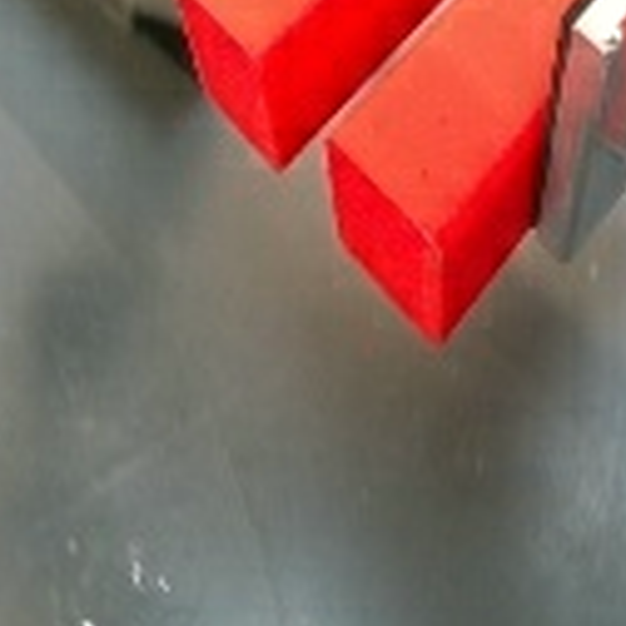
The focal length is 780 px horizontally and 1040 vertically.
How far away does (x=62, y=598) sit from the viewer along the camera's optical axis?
18.7cm

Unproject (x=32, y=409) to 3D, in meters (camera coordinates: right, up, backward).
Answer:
(-0.070, -0.018, -0.207)

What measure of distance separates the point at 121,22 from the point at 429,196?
123 millimetres

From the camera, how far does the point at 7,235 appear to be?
23.0 centimetres

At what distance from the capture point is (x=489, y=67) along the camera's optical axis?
0.12 meters

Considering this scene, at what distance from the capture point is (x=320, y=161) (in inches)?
8.85

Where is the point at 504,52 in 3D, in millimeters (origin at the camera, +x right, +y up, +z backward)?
(32, 33, -126)

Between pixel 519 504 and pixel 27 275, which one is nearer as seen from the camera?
pixel 519 504

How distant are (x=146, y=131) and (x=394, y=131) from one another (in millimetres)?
132

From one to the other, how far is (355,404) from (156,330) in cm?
5.6

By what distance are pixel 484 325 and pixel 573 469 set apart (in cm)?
3.5

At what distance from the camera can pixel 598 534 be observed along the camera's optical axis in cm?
17.4

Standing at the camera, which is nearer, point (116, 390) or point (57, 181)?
point (116, 390)

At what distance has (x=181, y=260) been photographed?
0.716 feet

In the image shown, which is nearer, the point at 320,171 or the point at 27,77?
the point at 320,171

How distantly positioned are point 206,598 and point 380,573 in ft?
0.13

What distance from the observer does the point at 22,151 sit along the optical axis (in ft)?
0.79

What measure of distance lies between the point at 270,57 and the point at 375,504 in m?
0.09

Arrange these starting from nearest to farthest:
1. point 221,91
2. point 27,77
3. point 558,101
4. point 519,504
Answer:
point 558,101, point 221,91, point 519,504, point 27,77

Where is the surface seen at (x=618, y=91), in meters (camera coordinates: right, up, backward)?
(0.044, 0.024, -0.107)

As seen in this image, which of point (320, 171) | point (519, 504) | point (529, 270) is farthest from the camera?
point (320, 171)

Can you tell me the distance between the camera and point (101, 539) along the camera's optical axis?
0.628 ft

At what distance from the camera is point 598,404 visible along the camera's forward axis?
0.18 m
